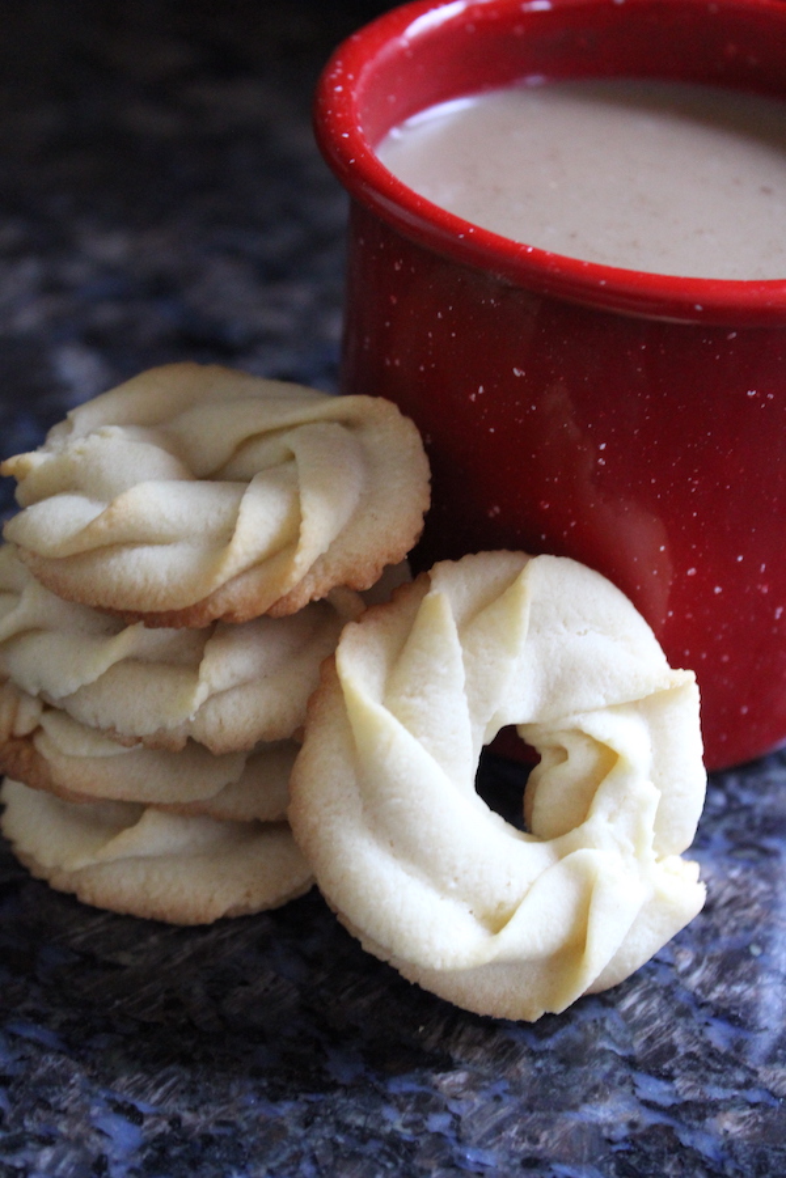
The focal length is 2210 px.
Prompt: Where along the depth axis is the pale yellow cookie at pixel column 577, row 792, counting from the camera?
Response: It's roughly 281 millimeters from the lens.

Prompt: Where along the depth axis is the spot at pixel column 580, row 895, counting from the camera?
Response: It's roughly 273 millimeters from the lens.

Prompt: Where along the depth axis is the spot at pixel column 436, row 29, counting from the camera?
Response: It's roughly 326 millimeters from the lens.

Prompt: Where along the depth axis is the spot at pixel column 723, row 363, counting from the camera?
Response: It's roughly 275 millimeters from the lens.

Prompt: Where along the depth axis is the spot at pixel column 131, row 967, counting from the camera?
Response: It's roughly 297 millimeters from the lens.

